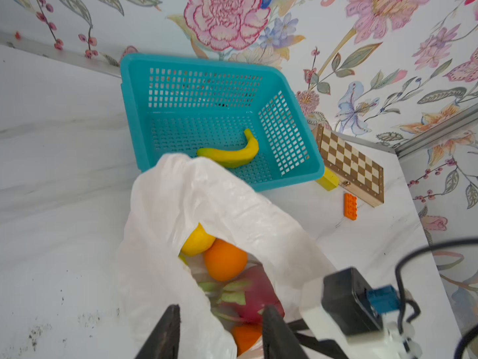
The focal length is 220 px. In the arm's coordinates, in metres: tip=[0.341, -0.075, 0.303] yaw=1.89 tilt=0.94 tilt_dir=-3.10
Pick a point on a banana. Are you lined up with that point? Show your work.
Banana: at (230, 158)
Where the gripper would land if lowered vertically: (152, 306)
Gap right in the picture ≈ 0.121 m
Gap up in the picture ≈ 0.255 m
Picture right, in the arm's axes = (cos(yaw), sin(yaw)) = (cos(1.89), sin(1.89)) = (-0.314, 0.949)
Picture up, in the arm's axes = (-sin(yaw), cos(yaw)) = (-0.949, -0.314)
Move = gap right × picture right + gap up × picture up = 0.121 × (-0.314, 0.949) + 0.255 × (-0.949, -0.314) = (-0.280, 0.035) m
Target = tip + move = (0.341, -0.075) + (-0.280, 0.035) = (0.061, -0.040) m
Length of the move = √((-0.280)² + 0.035²) = 0.282 m
Lined up (within 0.02 m)? 0.282 ≥ 0.02, so no
